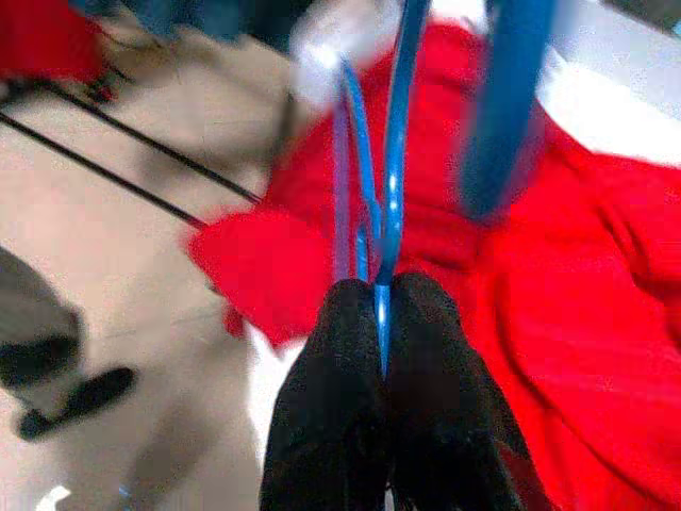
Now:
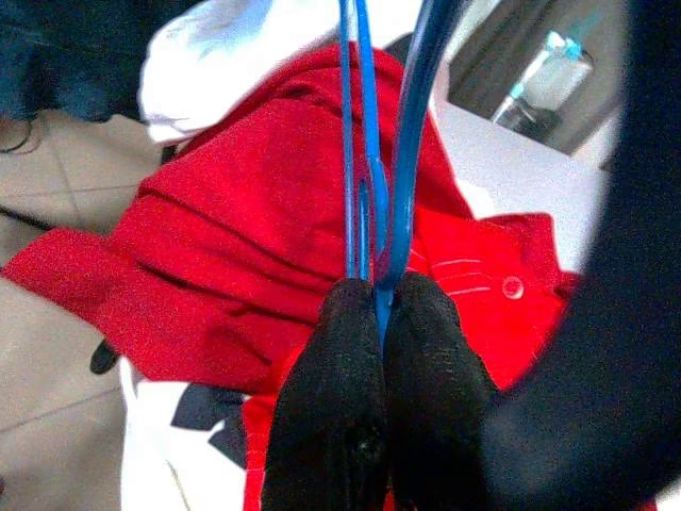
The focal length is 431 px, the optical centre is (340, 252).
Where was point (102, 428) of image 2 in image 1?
[217, 339]
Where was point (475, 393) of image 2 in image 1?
on the gripper
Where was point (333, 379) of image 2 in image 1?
on the gripper
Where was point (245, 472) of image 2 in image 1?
hidden
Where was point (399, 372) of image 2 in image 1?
on the gripper
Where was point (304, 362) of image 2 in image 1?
on the gripper
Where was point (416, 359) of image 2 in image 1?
on the gripper
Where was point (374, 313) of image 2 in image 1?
on the gripper
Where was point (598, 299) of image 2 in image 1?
on the gripper
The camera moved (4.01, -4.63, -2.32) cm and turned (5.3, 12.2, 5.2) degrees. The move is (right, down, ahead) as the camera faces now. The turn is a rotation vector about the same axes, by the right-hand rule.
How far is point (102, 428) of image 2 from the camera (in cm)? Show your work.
Same point in image 1: (217, 339)
Lens distortion: small
Without the rotation = (217, 339) rotated by (-5.3, -12.2, -5.2) degrees = (117, 408)
Shift in y = 408 - 428 = -20 px
Pixels from centre = 408 - 252 = 156 px
Depth = (focal length * move down - pixels from centre * move ahead) / shift = (431 * (-4.63) - 156 * (-2.32)) / (-20) = (-1995.53 - (-361.92)) / (-20) = -1633.61 / (-20) = 81.7 cm
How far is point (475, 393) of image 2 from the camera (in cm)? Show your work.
Same point in image 1: it moves with the camera, so can't triangulate
Depth ~ 6.3 cm
